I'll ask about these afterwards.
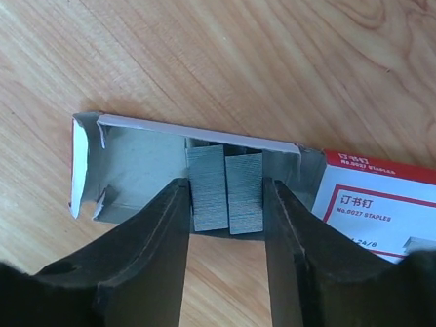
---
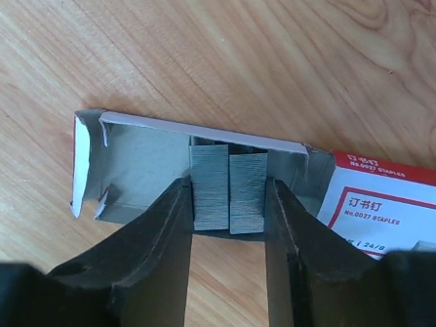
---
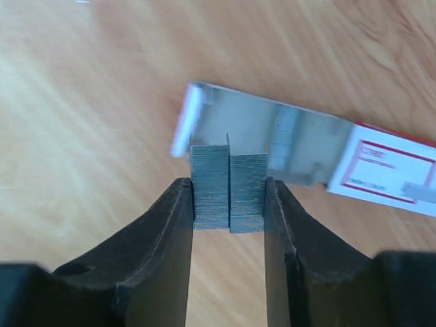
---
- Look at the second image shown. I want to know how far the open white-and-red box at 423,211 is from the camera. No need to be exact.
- Estimated at 14 centimeters.
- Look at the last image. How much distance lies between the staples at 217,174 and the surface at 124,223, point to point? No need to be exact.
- Estimated: 10 centimeters.
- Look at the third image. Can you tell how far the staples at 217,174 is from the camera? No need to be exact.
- Close to 14 centimeters.
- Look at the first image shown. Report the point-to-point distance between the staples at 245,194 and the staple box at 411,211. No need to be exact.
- Around 6 centimeters, point to point.
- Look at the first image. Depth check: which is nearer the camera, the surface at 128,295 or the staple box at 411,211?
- I'd say the surface at 128,295.
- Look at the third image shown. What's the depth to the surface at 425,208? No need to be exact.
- Its depth is about 22 centimeters.
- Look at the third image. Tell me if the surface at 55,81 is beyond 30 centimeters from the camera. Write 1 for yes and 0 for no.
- 0
